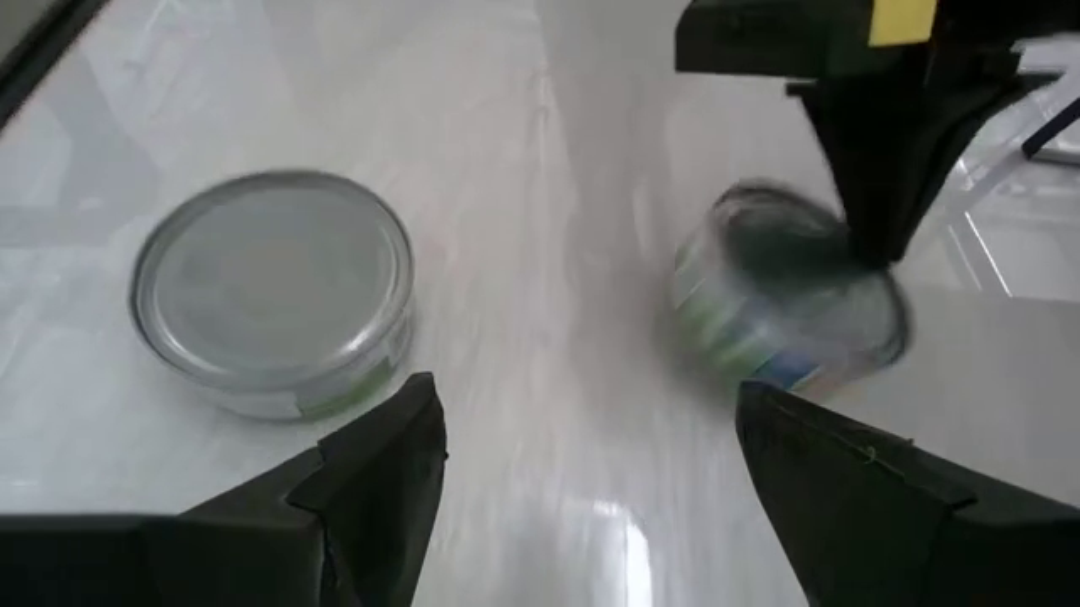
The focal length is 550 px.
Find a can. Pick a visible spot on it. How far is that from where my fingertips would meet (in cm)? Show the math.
Where the fingertips would meet: pixel (601, 400), depth ≈ 10.9 cm
Can: pixel (272, 294), depth ≈ 17.4 cm
Ahead = object depth − fingertip depth = 17.4 − 10.9 = 6.5 cm
Right of the fingertips ≈ -9.9 cm
Down from the fingertips ≈ -2.3 cm
Total distance = √(ahead² + right² + down²) = √(6.5² + (-9.9)² + (-2.3)²) = 12.1 cm
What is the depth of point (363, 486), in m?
0.069
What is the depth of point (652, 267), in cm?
24.6
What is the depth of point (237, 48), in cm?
28.2
